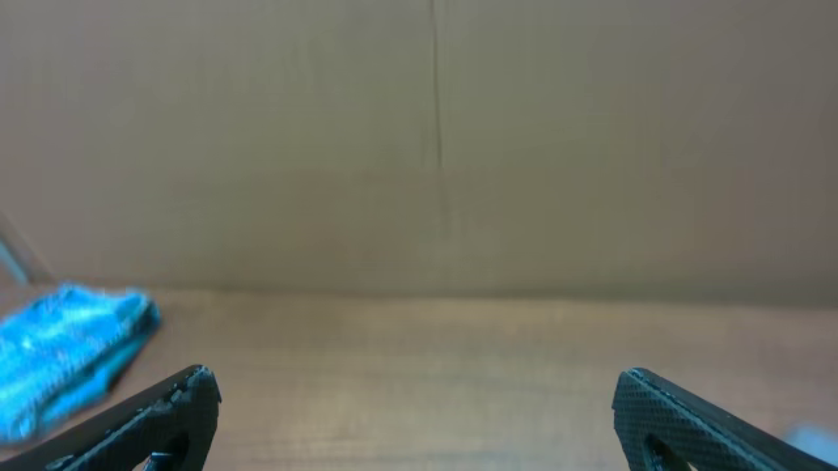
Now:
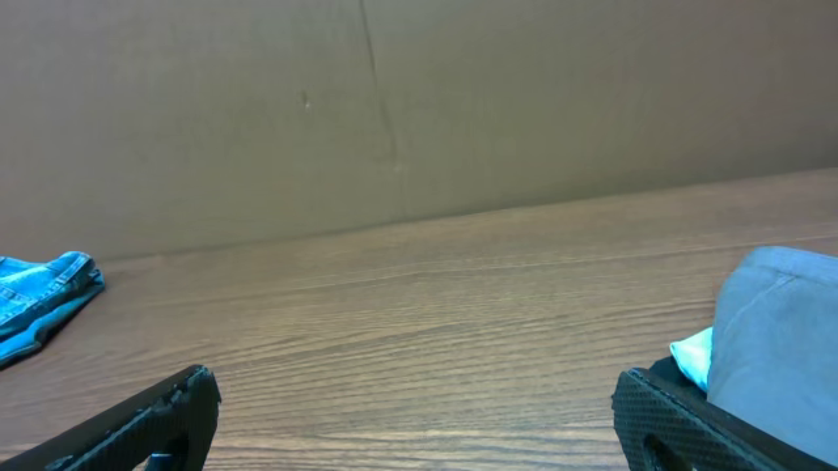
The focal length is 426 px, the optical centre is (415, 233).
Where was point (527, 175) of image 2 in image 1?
[573, 272]
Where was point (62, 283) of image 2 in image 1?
[126, 328]
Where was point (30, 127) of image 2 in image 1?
[102, 170]
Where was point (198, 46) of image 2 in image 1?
[269, 123]
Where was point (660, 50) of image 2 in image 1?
[728, 182]
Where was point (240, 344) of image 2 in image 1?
[294, 431]
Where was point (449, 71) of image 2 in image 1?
[513, 175]
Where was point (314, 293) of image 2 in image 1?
[362, 377]
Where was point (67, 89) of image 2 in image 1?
[140, 143]
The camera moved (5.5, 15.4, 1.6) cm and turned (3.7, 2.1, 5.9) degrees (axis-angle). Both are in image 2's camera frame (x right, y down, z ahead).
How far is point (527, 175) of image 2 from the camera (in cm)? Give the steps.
In image 1: (573, 272)
Lens distortion: small
Corrected for the turn = (573, 272) rotated by (-3.7, -2.1, -5.9) degrees = (561, 284)
Disparity in y = 284 - 175 = 109 px
Pixels from centre = 284 - 233 = 51 px
Depth = (focal length · move down - pixels from centre · move ahead) / disparity = (426 · 15.4 - 51 · 1.6) / 109 = (6560.4 - 81.6) / 109 = 6478.8 / 109 = 59.4 cm
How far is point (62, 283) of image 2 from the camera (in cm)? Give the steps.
In image 1: (126, 328)
Lens distortion: small
Corrected for the turn = (126, 328) rotated by (-3.7, -2.1, -5.9) degrees = (110, 392)
Disparity in y = 392 - 283 = 109 px
Pixels from centre = 392 - 233 = 159 px
Depth = (focal length · move down - pixels from centre · move ahead) / disparity = (426 · 15.4 - 159 · 1.6) / 109 = (6560.4 - 254.4) / 109 = 6306 / 109 = 57.9 cm
